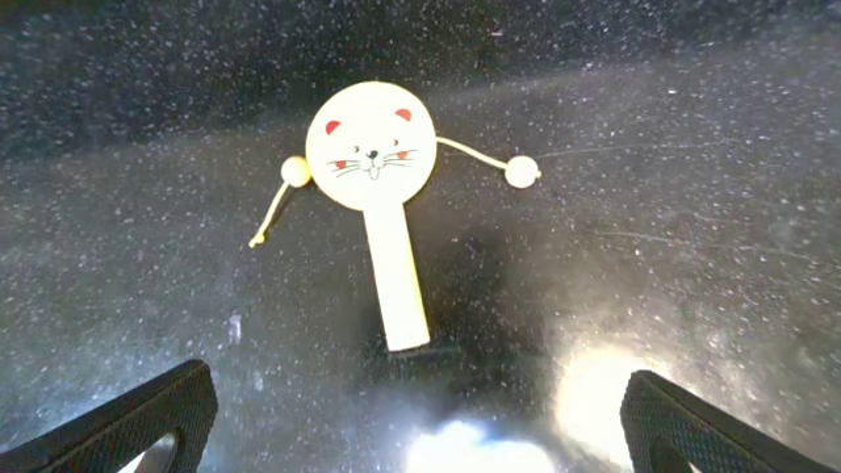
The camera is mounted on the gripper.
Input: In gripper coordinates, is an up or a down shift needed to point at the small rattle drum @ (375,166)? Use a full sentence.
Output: In the gripper frame, the vertical direction toward the small rattle drum @ (375,166) is up.
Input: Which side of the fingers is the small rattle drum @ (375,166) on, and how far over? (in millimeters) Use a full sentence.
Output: The lateral shift required before the jaws line up with the small rattle drum @ (375,166) is 18 mm to the left.
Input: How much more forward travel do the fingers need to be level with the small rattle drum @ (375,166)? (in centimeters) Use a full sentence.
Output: To be level with the small rattle drum @ (375,166), the gripper must still advance 8.3 cm.
